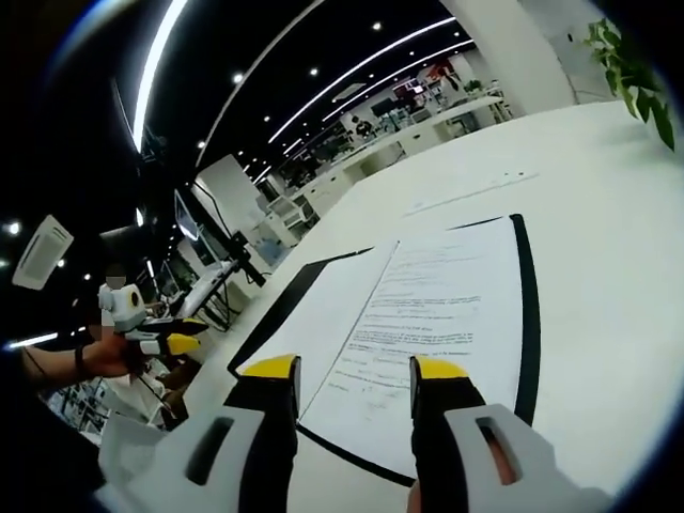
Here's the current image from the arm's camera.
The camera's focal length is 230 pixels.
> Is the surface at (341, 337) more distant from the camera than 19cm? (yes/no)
yes
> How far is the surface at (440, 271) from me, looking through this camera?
25.1cm
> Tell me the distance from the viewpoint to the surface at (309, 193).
288.9cm
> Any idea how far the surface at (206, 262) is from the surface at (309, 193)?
243.8cm
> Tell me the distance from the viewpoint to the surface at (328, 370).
23.1cm
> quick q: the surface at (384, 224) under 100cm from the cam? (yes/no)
yes
